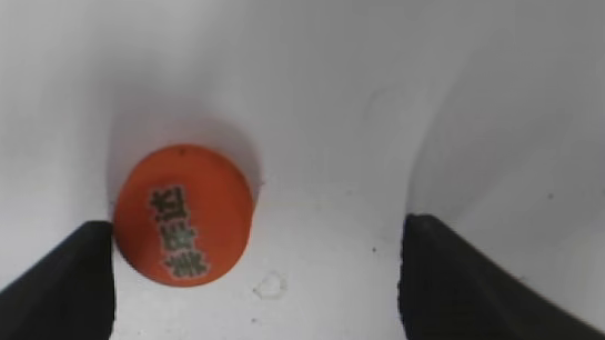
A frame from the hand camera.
To get my fingers lined up with the cap near (182, 215), which way and how far do I move sideways in millimetres? Number only. Positive means right. -15
The cap near (182, 215) — depth in millimetres? Number only. 109
Teleop question: on the wrist feed, do I drive up or down to aim at the cap near (182, 215)? up
